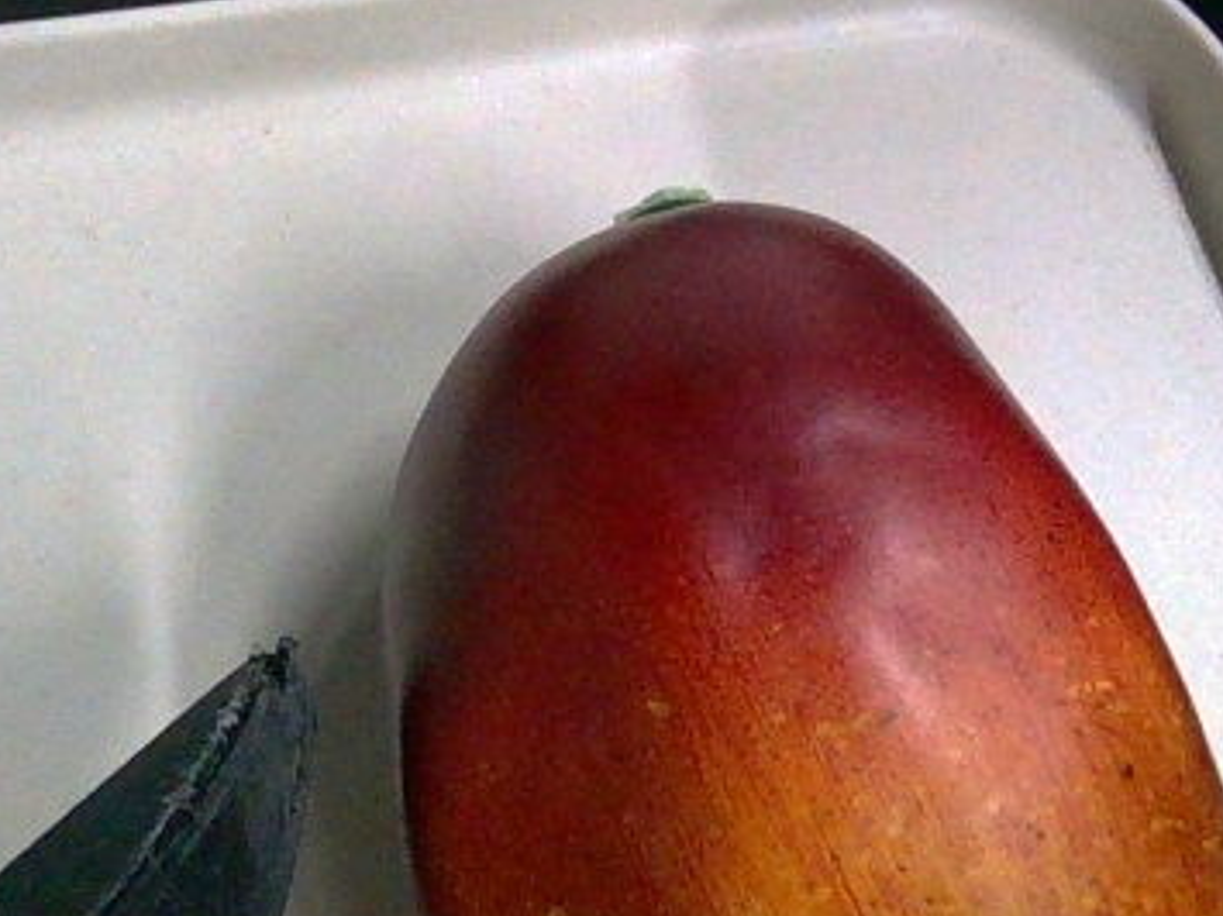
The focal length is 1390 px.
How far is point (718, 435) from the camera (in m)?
0.099
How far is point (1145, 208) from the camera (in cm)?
17.4
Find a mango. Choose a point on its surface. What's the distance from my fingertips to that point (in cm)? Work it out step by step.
Where the fingertips would meet: at (858, 668), depth ≈ 10.0 cm
Mango: at (811, 669), depth ≈ 8.9 cm
Forward = object depth − fingertip depth = 8.9 − 10.0 = -1.1 cm
Right of the fingertips ≈ -0.4 cm
Down from the fingertips ≈ -0.2 cm
Distance = √(forward² + right² + down²) = √((-1.1)² + (-0.4)² + (-0.2)²) = 1.2 cm
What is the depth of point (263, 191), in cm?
16.2
